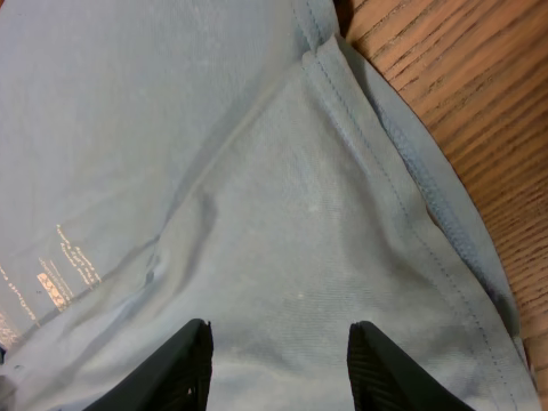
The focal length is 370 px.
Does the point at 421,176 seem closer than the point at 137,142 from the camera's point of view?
Yes

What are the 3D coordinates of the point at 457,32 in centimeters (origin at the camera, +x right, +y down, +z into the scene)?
(6.7, -6.3, 13.2)

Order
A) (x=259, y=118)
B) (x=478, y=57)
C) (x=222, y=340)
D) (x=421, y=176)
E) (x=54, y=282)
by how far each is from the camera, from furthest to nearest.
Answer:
(x=54, y=282)
(x=222, y=340)
(x=259, y=118)
(x=421, y=176)
(x=478, y=57)

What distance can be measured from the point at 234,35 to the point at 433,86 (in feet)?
0.298

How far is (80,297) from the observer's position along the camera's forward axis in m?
0.305

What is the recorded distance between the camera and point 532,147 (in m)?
0.134

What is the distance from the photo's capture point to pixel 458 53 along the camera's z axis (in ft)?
0.441

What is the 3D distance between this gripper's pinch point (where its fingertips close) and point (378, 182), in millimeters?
93

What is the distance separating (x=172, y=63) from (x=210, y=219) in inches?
3.40

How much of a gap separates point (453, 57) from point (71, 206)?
0.258m

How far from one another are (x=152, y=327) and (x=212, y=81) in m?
0.186

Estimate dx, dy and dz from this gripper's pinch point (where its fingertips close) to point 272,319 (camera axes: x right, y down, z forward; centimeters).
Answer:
(-0.2, 3.2, 12.3)

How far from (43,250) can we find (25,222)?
27mm

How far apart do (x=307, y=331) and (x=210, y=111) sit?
13.2 centimetres

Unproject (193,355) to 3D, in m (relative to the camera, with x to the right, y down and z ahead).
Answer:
(-0.017, 0.032, 0.079)

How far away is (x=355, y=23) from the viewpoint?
146mm

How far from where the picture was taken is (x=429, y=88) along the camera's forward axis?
142 millimetres

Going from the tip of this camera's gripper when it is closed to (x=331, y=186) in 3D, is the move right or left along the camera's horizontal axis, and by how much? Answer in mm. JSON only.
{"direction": "right", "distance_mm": 26}

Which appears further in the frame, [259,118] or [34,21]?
[34,21]

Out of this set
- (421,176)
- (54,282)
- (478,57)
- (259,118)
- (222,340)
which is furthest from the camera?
(54,282)

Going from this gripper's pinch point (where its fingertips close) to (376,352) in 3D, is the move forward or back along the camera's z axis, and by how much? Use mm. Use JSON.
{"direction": "back", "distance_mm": 23}

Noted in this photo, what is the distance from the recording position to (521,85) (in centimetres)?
12.9

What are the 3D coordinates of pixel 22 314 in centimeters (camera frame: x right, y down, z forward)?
(-24.7, 10.7, 36.3)

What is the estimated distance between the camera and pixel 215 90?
7.27 inches

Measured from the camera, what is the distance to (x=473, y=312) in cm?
16.4

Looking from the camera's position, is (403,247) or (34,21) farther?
(34,21)

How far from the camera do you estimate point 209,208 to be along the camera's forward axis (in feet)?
0.696
